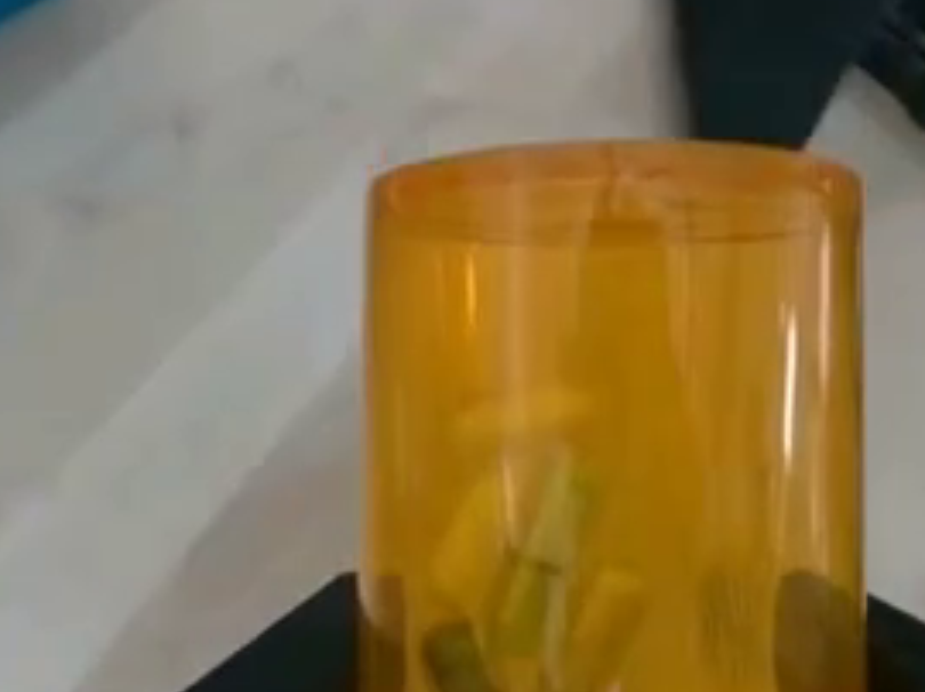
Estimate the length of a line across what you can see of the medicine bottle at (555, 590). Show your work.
Physical size ≈ 3.9 cm
Opposite edges: (361, 590), (865, 590)
Size in pixels = 865 - 361 = 504 px
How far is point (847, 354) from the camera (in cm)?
8.5
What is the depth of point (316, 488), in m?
0.371
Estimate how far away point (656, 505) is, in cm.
7.8
